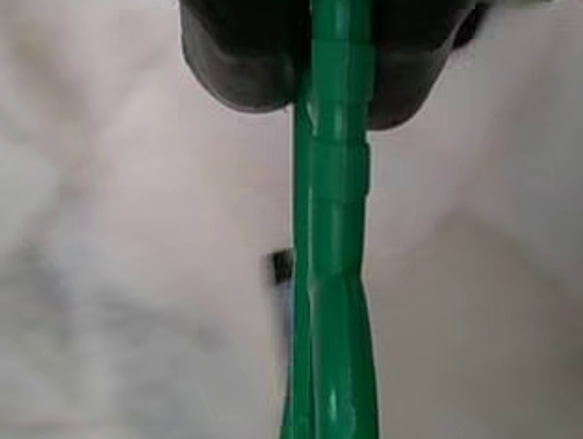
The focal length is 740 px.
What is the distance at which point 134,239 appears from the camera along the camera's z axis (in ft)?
1.985

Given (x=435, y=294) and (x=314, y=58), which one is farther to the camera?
(x=435, y=294)

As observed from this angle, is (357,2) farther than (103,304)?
No

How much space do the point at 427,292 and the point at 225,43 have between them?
1.779 ft

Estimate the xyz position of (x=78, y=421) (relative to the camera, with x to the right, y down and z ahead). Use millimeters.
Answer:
(-180, 170, 638)

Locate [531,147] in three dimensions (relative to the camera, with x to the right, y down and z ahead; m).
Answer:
(0.188, -0.056, 0.576)

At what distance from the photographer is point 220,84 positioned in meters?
0.085

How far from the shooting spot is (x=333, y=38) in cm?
6.5

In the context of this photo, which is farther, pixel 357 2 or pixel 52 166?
pixel 52 166

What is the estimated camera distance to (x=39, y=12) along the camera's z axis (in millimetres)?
584

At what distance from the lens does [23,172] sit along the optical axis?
1.979 feet

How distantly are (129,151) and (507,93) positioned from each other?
0.303 m

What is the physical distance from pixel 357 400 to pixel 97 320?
1.893ft

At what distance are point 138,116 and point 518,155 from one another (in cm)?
30.3

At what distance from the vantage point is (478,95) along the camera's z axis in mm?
572

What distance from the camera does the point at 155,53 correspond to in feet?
1.912

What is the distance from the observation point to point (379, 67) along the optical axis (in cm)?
7.4

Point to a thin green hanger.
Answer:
[335,328]
